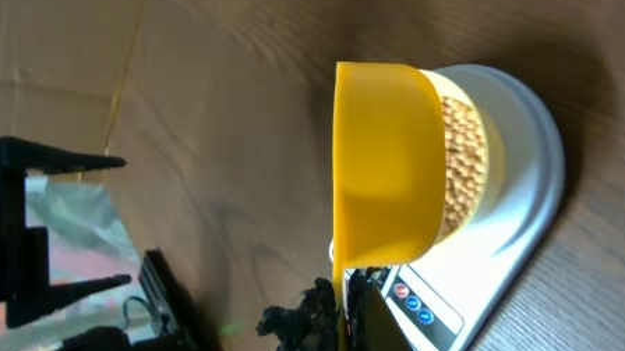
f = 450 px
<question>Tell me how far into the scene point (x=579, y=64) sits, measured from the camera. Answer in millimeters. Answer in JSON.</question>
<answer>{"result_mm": 287}</answer>
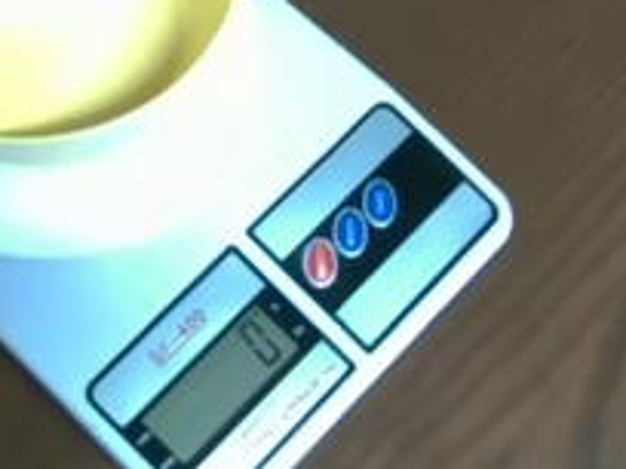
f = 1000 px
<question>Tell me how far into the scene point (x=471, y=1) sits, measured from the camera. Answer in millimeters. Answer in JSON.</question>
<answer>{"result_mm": 391}</answer>
